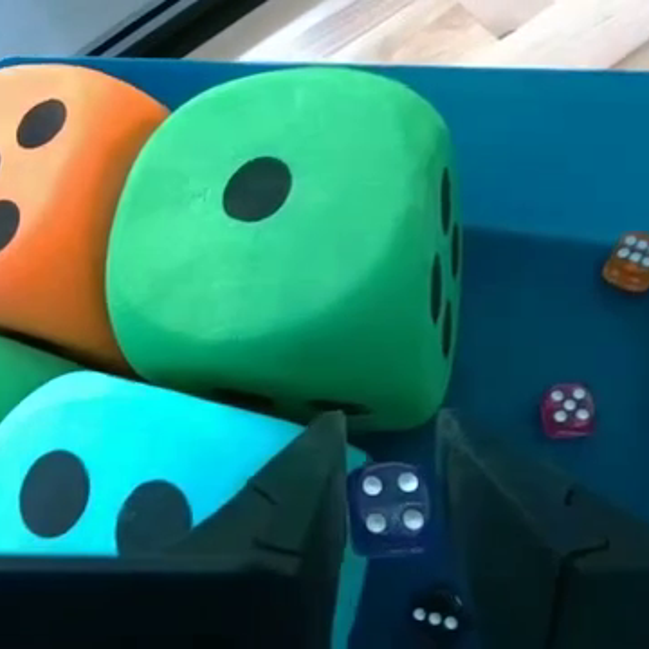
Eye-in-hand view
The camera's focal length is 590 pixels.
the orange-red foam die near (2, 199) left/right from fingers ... left: 10.0 centimeters
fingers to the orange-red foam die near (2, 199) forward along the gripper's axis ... 6.0 centimeters
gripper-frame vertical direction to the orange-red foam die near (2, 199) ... up
